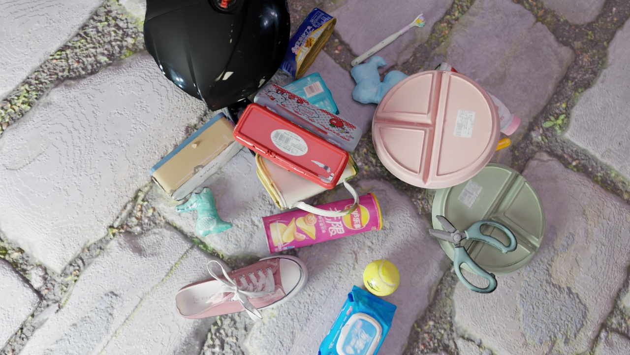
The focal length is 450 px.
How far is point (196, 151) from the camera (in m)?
0.787
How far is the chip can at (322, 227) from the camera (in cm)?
82.3
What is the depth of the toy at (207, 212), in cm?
82.9
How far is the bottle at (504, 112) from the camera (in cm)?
90.4
